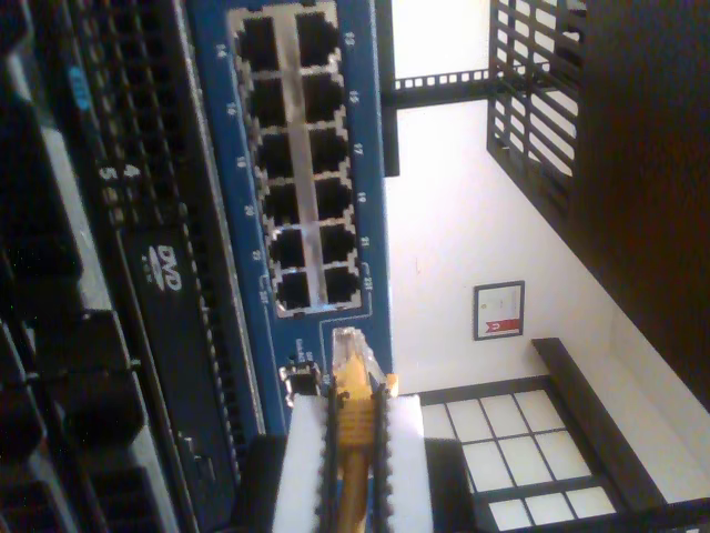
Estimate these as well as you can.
Which of pixel column 203, row 72 or pixel column 419, row 146 is the shorter distance from the camera? Pixel column 203, row 72 is in front.
Estimate the distance from the camera to pixel column 468, row 233. It's 311.2 cm away.
What's the range from the camera to pixel column 655, row 84? Close to 32.4 cm.
Could you estimate how far pixel column 265, row 258 is from the camera? 19.2 cm, roughly.
How much is the distance from pixel column 203, row 72 to pixel column 468, row 233? Somewhere around 299.5 cm.
Pixel column 575, row 484 or pixel column 296, row 153: which one is farther away from the camera? Pixel column 575, row 484 lies farther out.
I need the actual distance from pixel column 265, row 258 to pixel column 419, row 146, not the on-screen one. That's roughly 268.6 cm.
